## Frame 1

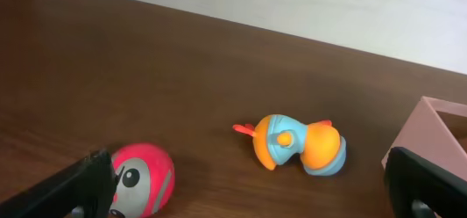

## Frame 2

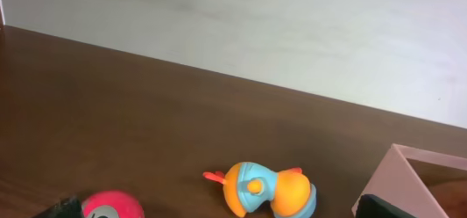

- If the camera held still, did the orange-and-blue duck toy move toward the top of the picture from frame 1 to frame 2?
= no
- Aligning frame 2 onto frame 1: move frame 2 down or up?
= up
